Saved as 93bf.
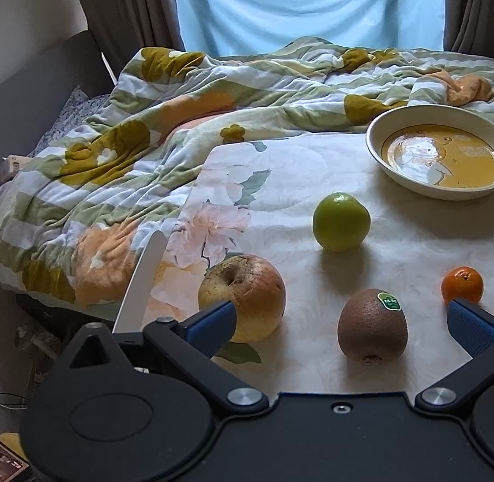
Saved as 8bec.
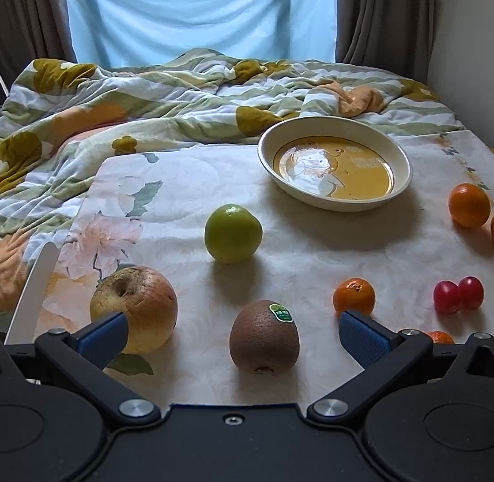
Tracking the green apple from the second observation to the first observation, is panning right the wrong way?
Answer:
No.
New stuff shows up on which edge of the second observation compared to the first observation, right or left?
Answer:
Right.
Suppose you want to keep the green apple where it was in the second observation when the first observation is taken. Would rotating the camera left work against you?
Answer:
Yes.
